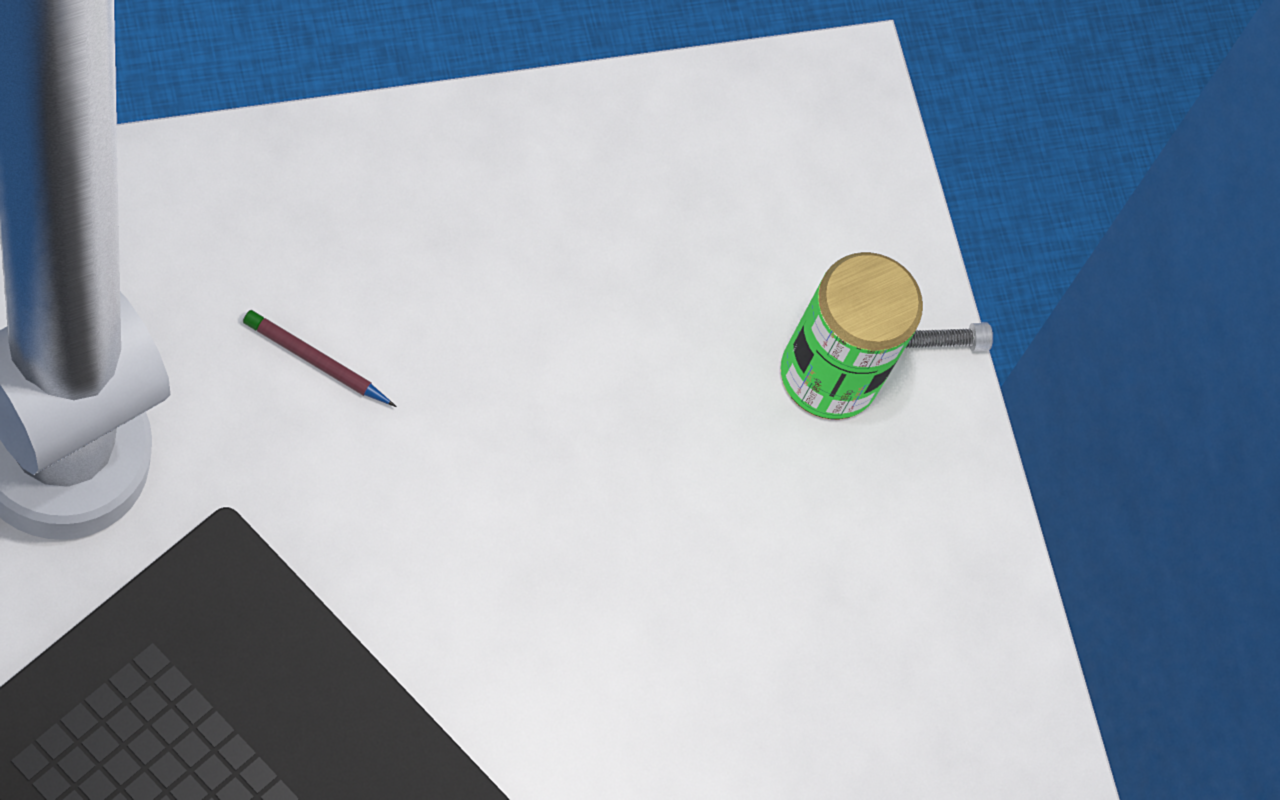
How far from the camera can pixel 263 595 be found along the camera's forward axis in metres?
2.21

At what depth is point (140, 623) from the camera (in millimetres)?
2194

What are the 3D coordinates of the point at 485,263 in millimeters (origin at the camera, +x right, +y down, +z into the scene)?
(-99, -88, 2338)

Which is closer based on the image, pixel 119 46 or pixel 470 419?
pixel 470 419

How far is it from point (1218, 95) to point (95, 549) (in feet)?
3.14

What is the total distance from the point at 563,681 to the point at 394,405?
0.20 metres

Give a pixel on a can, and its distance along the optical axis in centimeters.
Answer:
(851,335), 222.8 centimeters

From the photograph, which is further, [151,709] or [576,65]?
[576,65]

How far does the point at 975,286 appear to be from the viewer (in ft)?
11.23

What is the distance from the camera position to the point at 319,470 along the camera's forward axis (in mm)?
2265

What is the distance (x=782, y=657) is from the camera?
89.37 inches

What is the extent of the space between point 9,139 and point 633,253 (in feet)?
2.01

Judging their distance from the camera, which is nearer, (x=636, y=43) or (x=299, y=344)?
(x=299, y=344)

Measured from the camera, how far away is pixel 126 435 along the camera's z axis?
221.4cm

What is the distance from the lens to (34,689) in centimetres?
216.8

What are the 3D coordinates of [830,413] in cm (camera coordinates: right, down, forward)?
(12.2, 0.9, 232.4)

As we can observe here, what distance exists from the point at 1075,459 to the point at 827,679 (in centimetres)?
88.2

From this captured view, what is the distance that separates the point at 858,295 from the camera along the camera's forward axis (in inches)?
88.12
